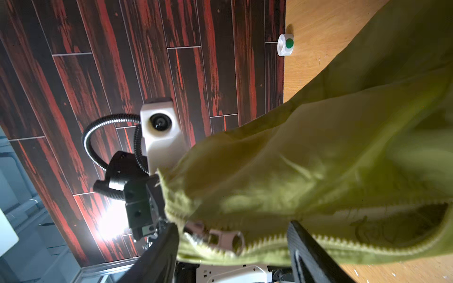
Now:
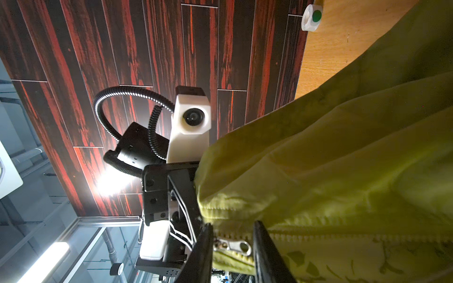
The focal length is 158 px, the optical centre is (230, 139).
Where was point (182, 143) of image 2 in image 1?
moved
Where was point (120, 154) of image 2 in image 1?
moved
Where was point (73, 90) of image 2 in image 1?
[70, 140]
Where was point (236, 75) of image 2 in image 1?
[225, 102]
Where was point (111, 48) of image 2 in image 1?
[105, 96]
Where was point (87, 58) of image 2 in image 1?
[83, 108]
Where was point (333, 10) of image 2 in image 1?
[303, 38]
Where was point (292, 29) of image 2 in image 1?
[270, 54]
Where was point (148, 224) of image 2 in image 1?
moved
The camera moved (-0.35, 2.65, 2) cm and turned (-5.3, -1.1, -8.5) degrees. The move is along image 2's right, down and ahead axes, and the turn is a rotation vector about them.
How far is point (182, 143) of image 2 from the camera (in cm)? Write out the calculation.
Same point in image 1: it moved, so can't triangulate
Depth by eye ≈ 17.5 cm
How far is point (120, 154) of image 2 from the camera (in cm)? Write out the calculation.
Same point in image 1: it moved, so can't triangulate
Depth by eye ≈ 21.5 cm
